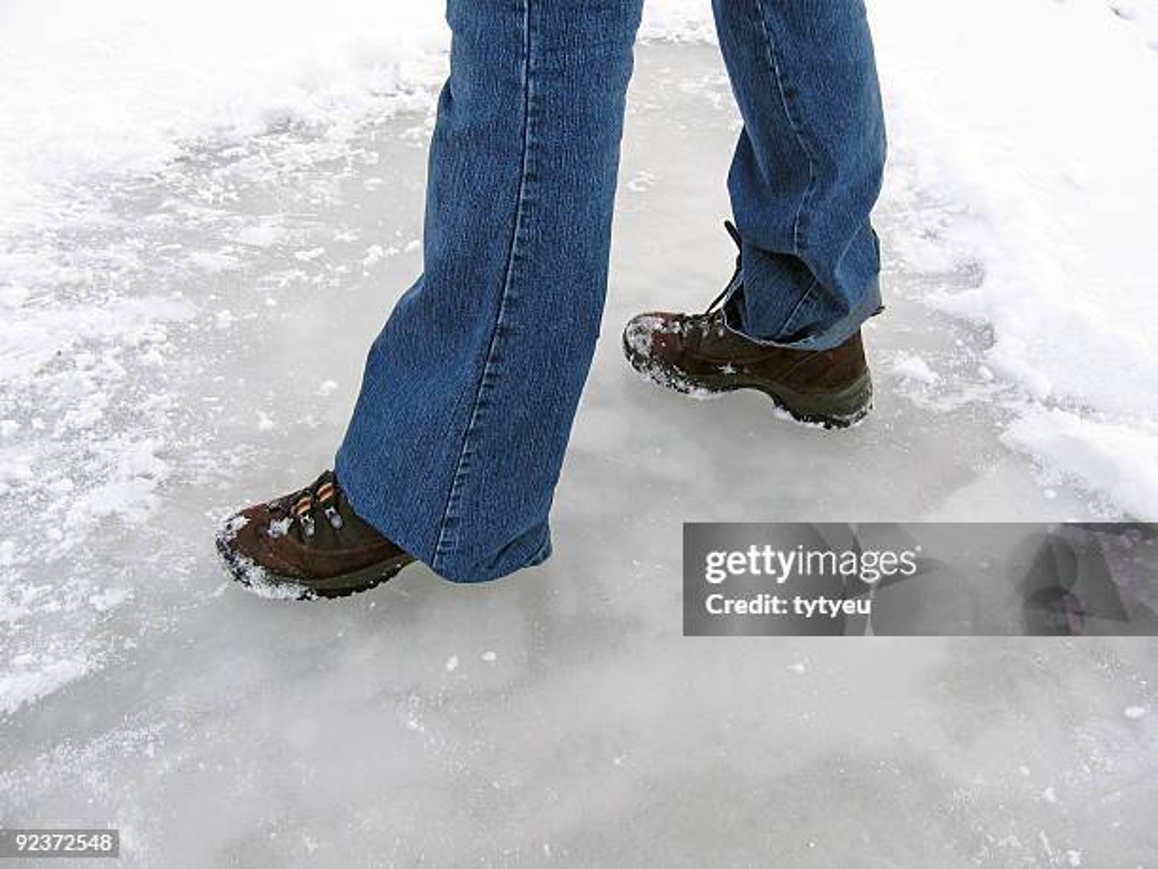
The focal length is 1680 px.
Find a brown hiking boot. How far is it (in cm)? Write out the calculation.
Location: (750, 366)
Opposite edges: (623, 334), (871, 396)
Span in the image = sqrt((871 - 623)^2 + (396 - 334)^2) = 256 px
Actual span: about 27.3 cm
Distance from the camera = focal length * actual span / span in the image = 1680 * 27.3 / 256 = 179.2 cm
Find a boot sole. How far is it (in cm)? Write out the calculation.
Location: (780, 396)
Opposite edges: (632, 366), (871, 409)
Span in the image = sqrt((871 - 632)^2 + (409 - 366)^2) = 243 px
Actual span: about 25.7 cm
Distance from the camera = focal length * actual span / span in the image = 1680 * 25.7 / 243 = 177.7 cm
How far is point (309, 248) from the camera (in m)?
2.06
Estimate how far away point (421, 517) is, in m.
1.47
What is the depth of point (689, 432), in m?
1.79
